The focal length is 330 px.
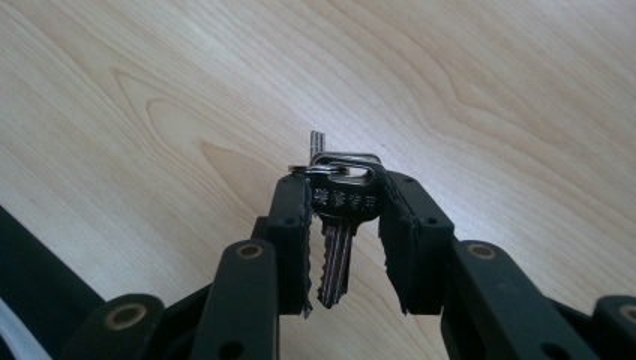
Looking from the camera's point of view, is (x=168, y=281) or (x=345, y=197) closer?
(x=345, y=197)

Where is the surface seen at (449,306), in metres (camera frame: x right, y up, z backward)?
(0.030, -0.029, -0.074)

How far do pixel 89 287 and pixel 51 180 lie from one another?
0.217 ft

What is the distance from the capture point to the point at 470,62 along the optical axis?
0.20 m

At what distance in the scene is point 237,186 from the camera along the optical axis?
19.1 cm

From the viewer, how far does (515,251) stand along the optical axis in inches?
7.50

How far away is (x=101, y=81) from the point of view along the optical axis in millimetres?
197

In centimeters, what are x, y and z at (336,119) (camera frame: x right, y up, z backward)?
(1.2, 3.6, -19.7)

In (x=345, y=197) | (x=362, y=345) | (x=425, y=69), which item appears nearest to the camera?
(x=345, y=197)

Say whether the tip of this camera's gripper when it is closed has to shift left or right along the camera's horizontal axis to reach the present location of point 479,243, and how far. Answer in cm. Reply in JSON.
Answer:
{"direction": "right", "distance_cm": 2.8}

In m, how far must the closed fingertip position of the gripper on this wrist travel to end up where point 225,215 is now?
0.10

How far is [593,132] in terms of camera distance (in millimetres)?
201

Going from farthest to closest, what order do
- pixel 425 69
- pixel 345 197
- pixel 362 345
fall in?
1. pixel 425 69
2. pixel 362 345
3. pixel 345 197

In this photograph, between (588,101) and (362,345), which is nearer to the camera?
(362,345)

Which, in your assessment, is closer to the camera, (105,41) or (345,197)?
(345,197)

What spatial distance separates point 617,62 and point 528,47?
57 mm

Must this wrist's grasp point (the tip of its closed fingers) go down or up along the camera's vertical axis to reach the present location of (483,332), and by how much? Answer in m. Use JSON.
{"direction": "down", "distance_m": 0.019}

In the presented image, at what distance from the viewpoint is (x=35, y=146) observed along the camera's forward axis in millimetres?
191

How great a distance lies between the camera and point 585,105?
0.666 ft

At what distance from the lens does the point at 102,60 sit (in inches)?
7.82

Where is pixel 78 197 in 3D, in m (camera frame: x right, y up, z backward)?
(-0.139, -0.010, -0.188)

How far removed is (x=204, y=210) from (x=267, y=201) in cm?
3.7

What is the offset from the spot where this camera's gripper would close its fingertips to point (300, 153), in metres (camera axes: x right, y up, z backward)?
(-0.019, 0.022, -0.082)

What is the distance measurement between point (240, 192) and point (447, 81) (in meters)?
0.14

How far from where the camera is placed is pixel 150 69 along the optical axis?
0.20 meters

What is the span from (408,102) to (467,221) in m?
0.08

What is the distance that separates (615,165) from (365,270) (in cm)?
16.8
